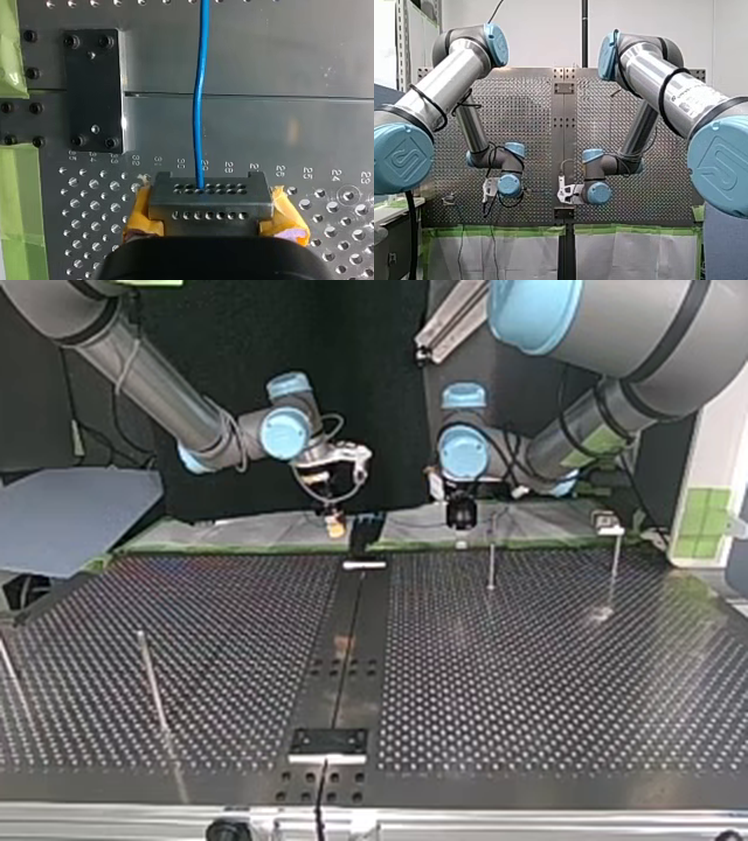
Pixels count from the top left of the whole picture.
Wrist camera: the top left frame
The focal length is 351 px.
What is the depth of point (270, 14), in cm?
24.9
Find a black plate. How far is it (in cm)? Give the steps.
Pixel: (91, 88)
Edge pixels: (87, 30), (95, 151)
Apparent span = sqrt((95 - 87)**2 + (151 - 30)**2) = 121 px
Physical span ~ 9.8 cm
Depth = focal length * physical span / apparent span = 351 * 9.8 / 121 = 28.4 cm
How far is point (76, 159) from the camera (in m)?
0.311
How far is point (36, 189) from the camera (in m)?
0.327
